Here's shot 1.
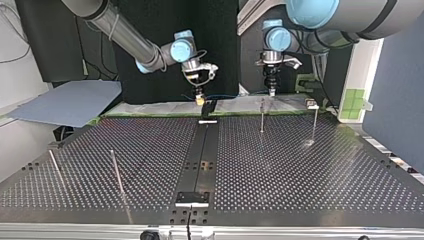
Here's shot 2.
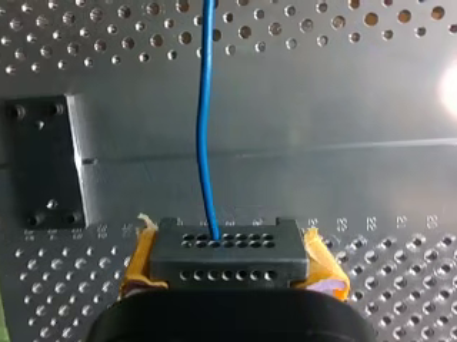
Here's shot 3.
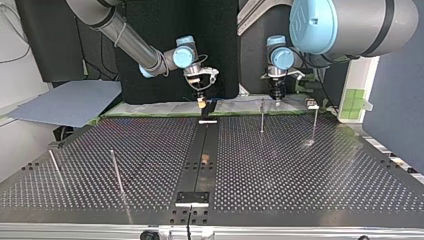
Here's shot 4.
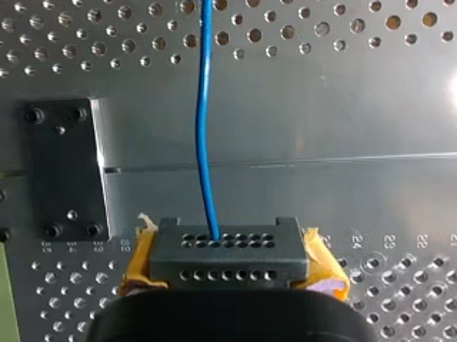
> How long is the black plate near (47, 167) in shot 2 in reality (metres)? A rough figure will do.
0.10 metres
